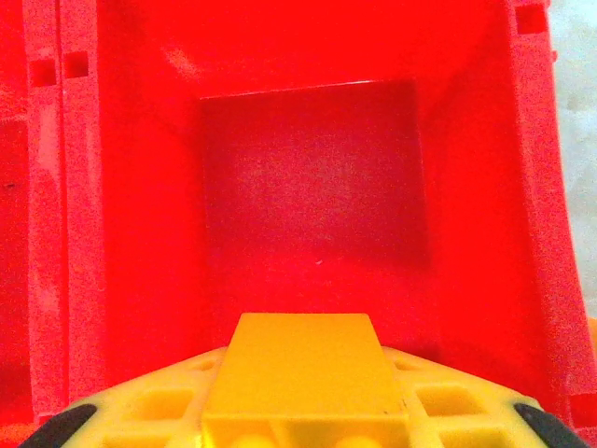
Aligning the fingers with the yellow brick at [303, 358], as seen in the wrist camera, takes a vertical move of 0.018 meters up.
